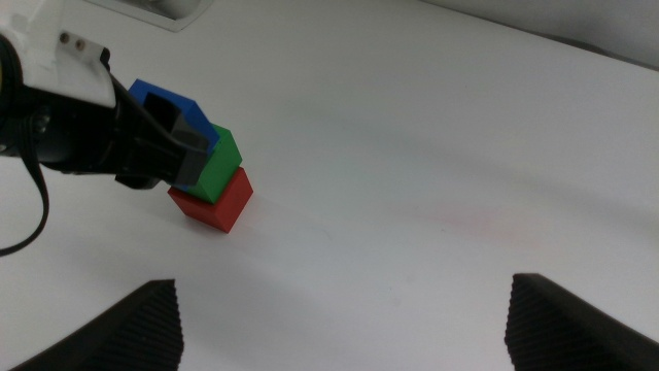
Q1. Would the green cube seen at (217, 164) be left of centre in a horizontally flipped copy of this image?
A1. no

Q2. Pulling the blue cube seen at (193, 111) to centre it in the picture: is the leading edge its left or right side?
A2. right

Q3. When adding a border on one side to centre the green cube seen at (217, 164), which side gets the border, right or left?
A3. left

